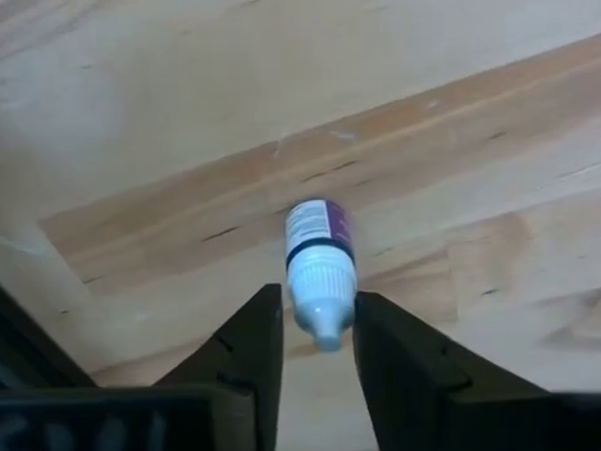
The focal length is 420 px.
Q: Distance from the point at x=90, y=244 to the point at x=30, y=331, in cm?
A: The point at x=30, y=331 and the point at x=90, y=244 are 4.6cm apart.
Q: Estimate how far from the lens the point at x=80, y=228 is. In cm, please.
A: The range from the camera to the point at x=80, y=228 is 12.9cm.
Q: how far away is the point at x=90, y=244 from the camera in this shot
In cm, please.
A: The point at x=90, y=244 is at a depth of 13.2cm.
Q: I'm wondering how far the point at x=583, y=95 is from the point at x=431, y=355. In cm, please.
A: The point at x=431, y=355 and the point at x=583, y=95 sit about 8.7cm from each other.
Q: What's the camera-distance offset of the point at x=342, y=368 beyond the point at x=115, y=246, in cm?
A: The depth gap between the point at x=115, y=246 and the farther point at x=342, y=368 is 3.7cm.
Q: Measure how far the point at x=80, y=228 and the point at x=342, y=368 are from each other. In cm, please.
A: The 3D distance between the point at x=80, y=228 and the point at x=342, y=368 comes to 11.3cm.
